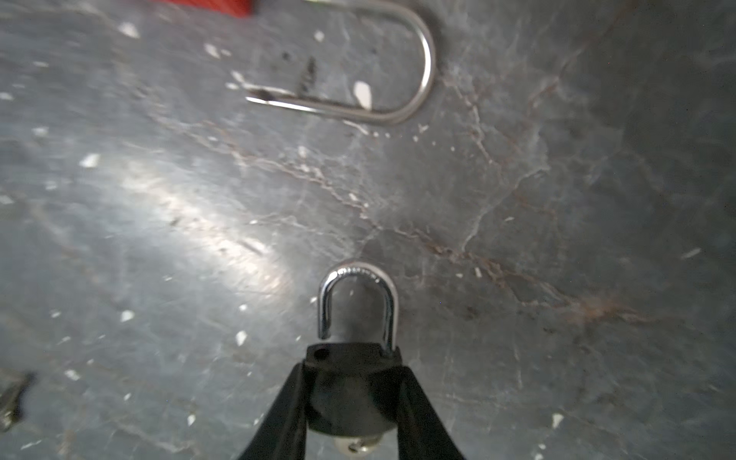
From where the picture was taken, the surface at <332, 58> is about 83 mm away.
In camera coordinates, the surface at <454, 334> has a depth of 112 mm.
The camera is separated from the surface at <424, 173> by 93 mm.
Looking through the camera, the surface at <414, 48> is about 82 mm away.
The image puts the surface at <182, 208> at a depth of 99 mm.
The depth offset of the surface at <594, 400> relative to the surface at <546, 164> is 29 mm.
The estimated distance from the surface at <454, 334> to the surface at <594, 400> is 76 mm.
